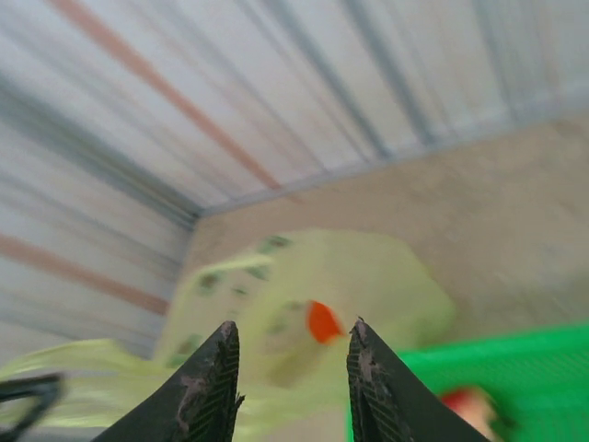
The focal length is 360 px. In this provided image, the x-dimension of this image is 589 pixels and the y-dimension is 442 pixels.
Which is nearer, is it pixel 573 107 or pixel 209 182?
pixel 573 107

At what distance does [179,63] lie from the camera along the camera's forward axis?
58.1 cm

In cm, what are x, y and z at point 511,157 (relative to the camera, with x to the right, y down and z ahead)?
(30.1, -8.4, 49.4)

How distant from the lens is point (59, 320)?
717 millimetres

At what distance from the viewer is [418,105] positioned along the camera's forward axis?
1.851 feet

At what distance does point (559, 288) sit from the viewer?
15.26 inches

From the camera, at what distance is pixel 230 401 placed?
85mm

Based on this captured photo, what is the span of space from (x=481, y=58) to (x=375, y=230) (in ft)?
0.918

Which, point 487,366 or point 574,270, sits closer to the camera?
point 487,366

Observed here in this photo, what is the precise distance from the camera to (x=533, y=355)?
1.007ft

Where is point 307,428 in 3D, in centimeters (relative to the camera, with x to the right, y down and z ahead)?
(2.1, 28.2, 48.5)

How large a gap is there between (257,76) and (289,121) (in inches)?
3.98

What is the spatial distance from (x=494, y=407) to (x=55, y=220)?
81.0cm

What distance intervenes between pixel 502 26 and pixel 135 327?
2.891 feet

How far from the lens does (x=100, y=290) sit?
0.789 meters

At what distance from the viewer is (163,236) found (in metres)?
0.933

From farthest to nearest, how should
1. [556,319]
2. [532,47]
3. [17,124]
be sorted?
[17,124] > [532,47] > [556,319]
